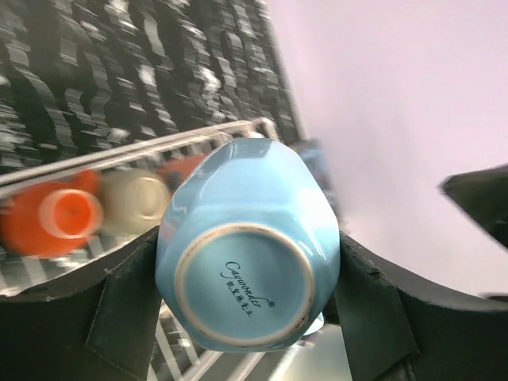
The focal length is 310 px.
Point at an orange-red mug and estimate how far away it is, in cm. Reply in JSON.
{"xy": [50, 220], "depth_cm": 22.1}
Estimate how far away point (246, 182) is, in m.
0.113
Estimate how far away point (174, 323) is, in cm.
39.5
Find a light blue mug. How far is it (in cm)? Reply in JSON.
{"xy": [248, 265], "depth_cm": 10.1}
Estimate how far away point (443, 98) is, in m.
0.623
